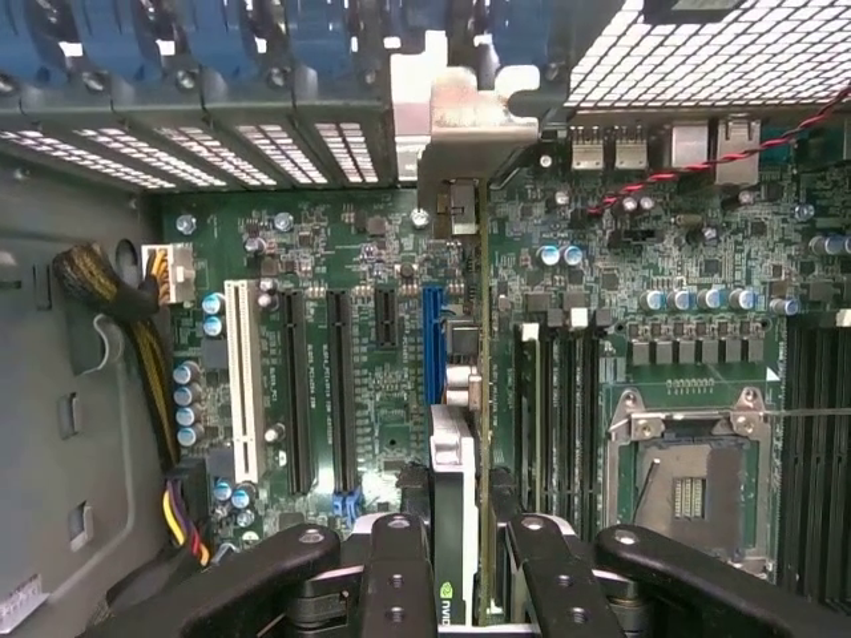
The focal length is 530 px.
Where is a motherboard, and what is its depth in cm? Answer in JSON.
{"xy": [633, 331], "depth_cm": 23.2}
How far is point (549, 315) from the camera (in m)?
0.21
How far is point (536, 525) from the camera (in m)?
0.11
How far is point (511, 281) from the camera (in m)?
0.23
